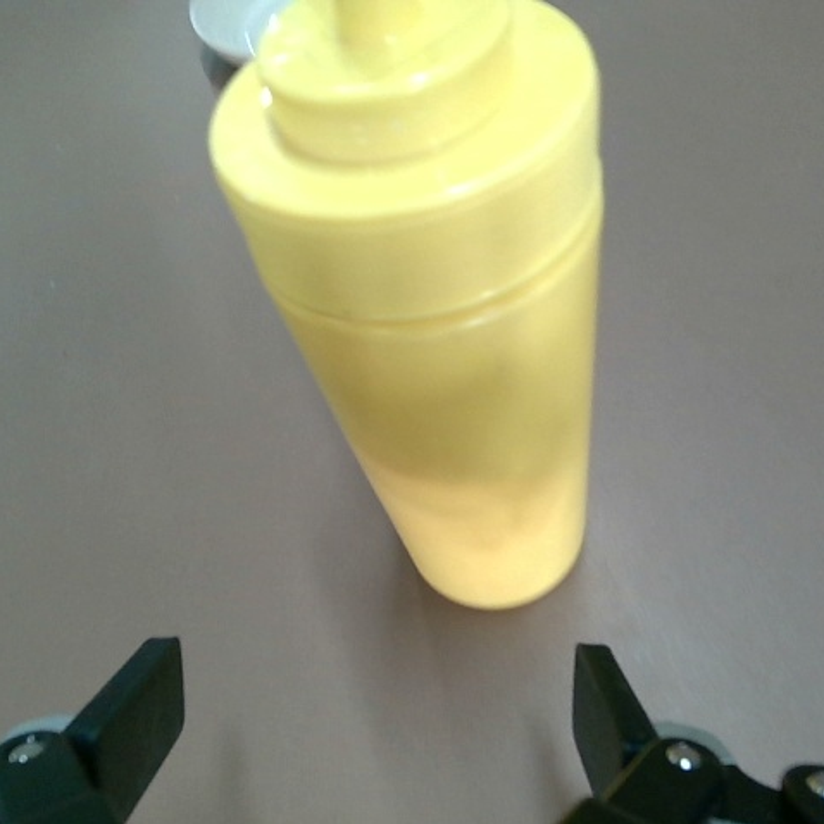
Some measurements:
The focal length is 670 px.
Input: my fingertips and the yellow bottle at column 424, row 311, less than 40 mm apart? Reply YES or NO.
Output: NO
